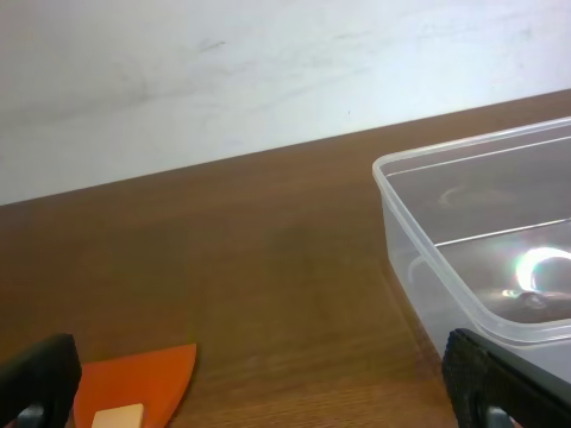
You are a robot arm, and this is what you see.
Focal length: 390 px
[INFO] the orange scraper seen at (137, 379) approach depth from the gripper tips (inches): 5.2
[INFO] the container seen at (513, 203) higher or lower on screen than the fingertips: higher
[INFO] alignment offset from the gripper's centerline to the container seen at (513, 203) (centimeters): right 21.9, down 6.7
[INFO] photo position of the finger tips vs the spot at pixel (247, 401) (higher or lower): higher
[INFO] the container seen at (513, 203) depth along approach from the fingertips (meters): 0.237
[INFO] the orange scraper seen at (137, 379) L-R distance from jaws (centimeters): left 9.4
